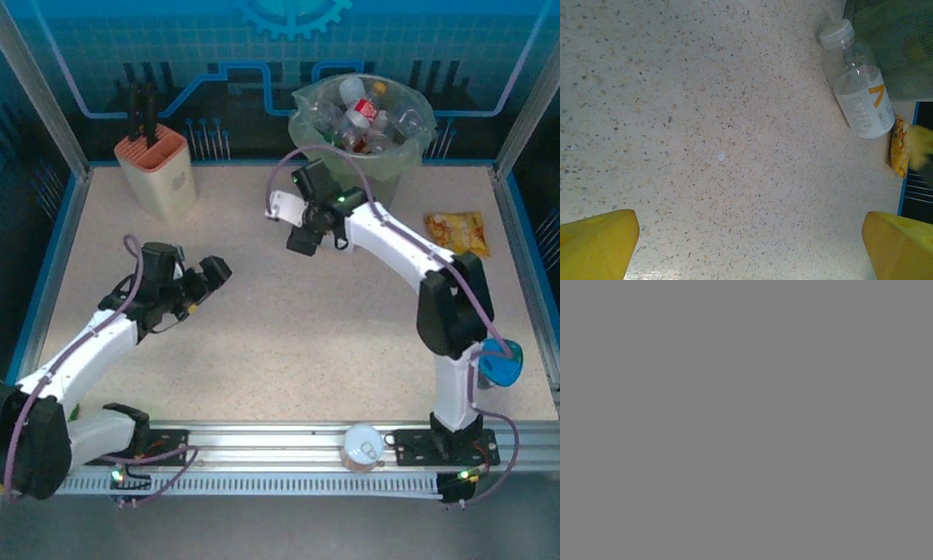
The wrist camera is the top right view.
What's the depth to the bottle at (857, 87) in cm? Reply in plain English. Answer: Estimated at 31.2 cm.
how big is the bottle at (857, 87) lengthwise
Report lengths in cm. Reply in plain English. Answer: It measures roughly 18.3 cm.
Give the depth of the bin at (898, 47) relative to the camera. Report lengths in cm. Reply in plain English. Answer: Its depth is about 31.5 cm.
